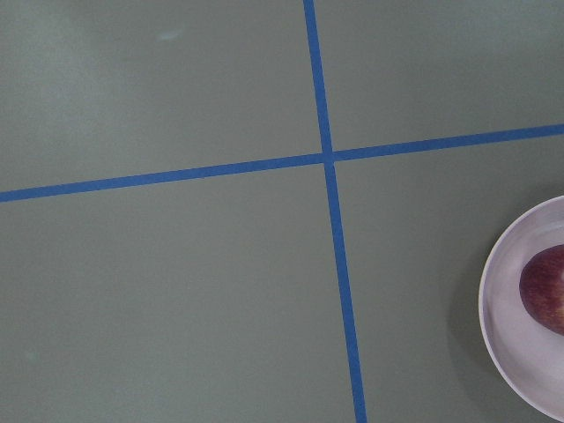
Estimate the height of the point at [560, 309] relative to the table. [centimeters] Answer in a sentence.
Relative to the table, the height of the point at [560, 309] is 5 centimetres.

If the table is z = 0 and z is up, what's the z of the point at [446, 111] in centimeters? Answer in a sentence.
Relative to the table, the height of the point at [446, 111] is 0 centimetres.

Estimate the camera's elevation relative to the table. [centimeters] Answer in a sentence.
The camera is 39 centimetres above the table.

